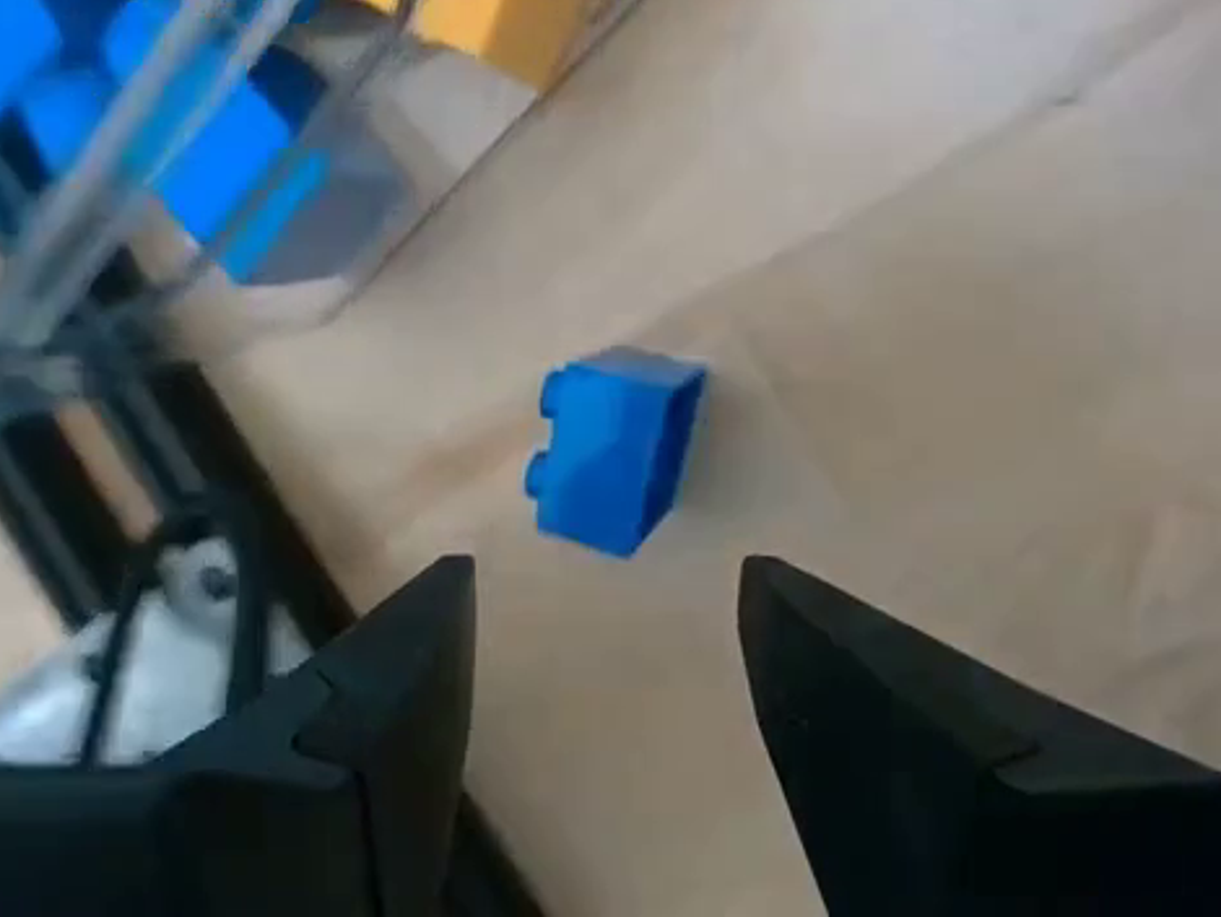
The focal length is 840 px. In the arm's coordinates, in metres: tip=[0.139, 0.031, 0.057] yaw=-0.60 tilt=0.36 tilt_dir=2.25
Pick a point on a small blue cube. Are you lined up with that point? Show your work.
Small blue cube: at (619, 450)
Where the gripper would land: (679, 490)
Error right in the image ~ -0.009 m
Error up in the image ~ 0.010 m
Image right, in the arm's axes = (cos(yaw), sin(yaw)) = (cos(-0.60), sin(-0.60)) = (0.825, -0.565)
Image up, in the arm's axes = (-sin(yaw), cos(yaw)) = (0.565, 0.825)
Move = error right * image right + error up * image up = -0.009 * (0.825, -0.565) + 0.010 * (0.565, 0.825) = (-0.002, 0.013) m
Target = tip + move = (0.139, 0.031) + (-0.002, 0.013) = (0.137, 0.044) m
Length of the move = sqrt((-0.002)**2 + 0.013**2) = 0.013 m
Lined up (within 0.02 m)? 0.013 < 0.02, so yes
